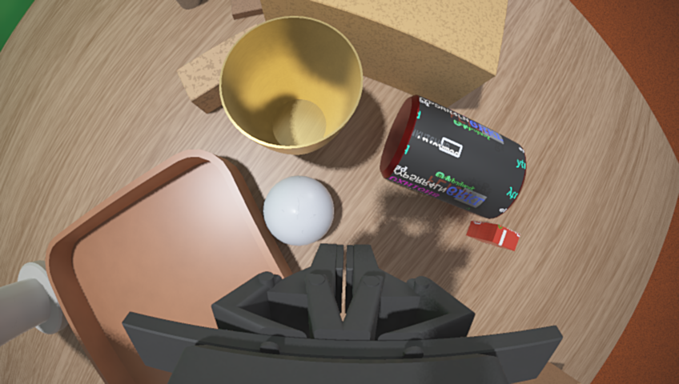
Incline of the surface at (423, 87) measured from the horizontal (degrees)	90°
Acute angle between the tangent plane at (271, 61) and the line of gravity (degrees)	6°
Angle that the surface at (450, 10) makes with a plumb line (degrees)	90°
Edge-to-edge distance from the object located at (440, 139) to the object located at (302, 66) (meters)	0.043m
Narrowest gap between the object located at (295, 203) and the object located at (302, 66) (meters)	0.017m
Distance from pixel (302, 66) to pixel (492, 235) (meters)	0.207m
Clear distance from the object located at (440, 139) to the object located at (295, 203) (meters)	0.045m
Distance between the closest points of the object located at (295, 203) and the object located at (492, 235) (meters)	0.134m
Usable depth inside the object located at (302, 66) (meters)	0.116m
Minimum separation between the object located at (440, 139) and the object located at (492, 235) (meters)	0.004m
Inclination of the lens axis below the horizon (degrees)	85°
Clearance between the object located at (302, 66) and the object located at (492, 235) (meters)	0.155m
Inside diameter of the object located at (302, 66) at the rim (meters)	0.076m
